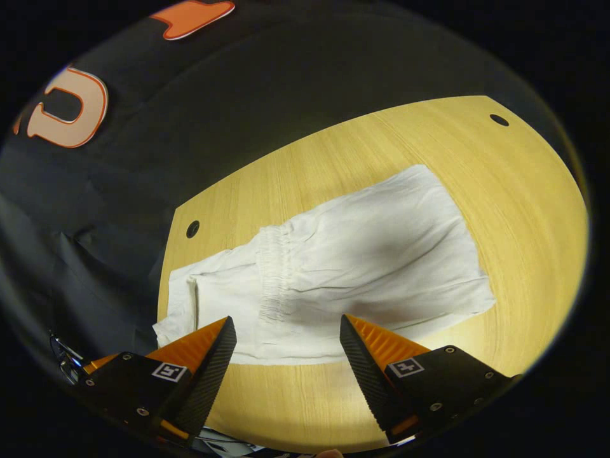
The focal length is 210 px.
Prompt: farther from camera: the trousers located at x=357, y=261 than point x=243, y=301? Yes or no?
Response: No

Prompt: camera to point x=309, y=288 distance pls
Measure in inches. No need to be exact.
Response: 10 inches

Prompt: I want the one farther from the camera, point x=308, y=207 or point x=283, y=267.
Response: Point x=308, y=207

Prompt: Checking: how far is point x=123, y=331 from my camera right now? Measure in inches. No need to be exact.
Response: 15 inches

